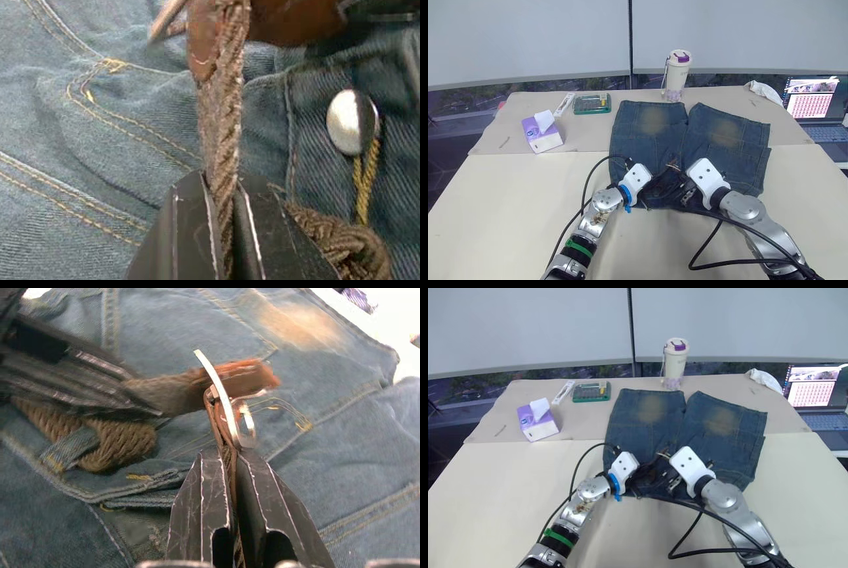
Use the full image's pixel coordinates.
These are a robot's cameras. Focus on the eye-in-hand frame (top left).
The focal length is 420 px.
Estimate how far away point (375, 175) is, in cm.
11.0
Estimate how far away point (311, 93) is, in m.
0.125
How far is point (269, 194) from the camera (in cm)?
7.6
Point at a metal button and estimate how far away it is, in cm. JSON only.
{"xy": [352, 122], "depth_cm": 11.4}
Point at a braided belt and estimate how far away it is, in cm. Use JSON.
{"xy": [348, 250], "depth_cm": 9.8}
